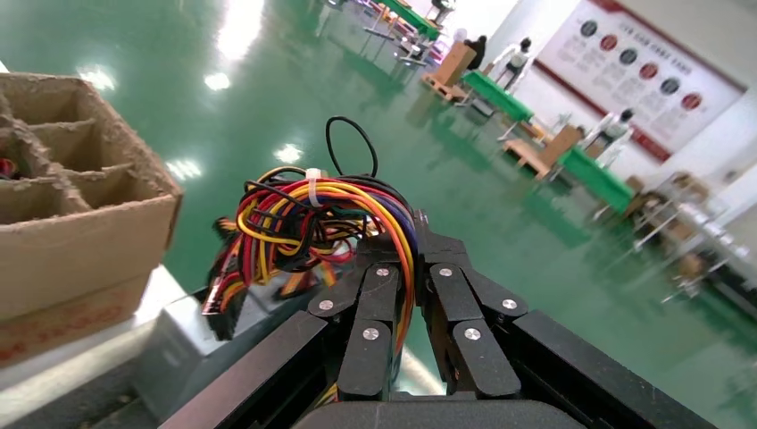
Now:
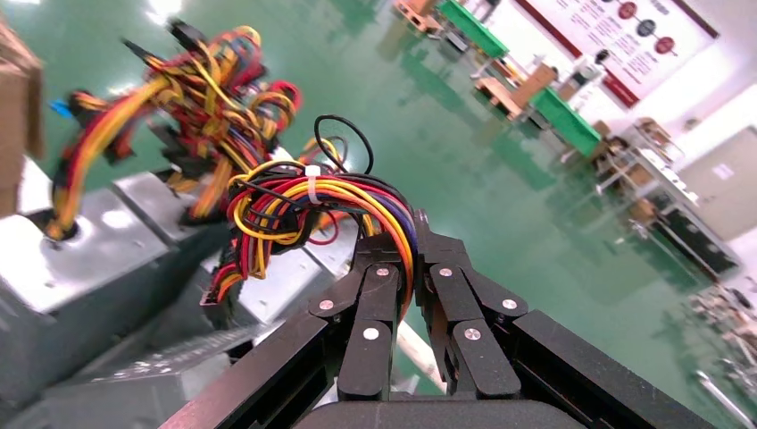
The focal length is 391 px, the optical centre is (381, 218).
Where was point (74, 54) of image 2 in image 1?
[155, 144]
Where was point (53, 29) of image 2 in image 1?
[141, 125]
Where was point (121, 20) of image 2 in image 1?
[192, 112]
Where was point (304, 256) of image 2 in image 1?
hidden
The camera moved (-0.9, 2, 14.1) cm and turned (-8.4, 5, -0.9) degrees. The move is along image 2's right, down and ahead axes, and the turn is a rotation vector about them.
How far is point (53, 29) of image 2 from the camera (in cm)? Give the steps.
Same point in image 1: (141, 125)
Lens distortion: small
With the camera's turn undone = (141, 125) rotated by (8.4, -5, 0.9) degrees = (79, 49)
Shift in x = 79 − 53 = 26 px
Pixels from centre = 79 − 381 = -302 px
Depth = (focal length × move right − pixels from centre × move ahead) ÷ shift = (391 × (-0.9) − (-302) × 14.1) ÷ 26 = (-351.9 − (-4258.2)) ÷ 26 = 3906.3 ÷ 26 = 150.2 cm
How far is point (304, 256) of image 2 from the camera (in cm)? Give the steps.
Same point in image 1: hidden, so can't triangulate
Estimated depth ≈ 34.6 cm
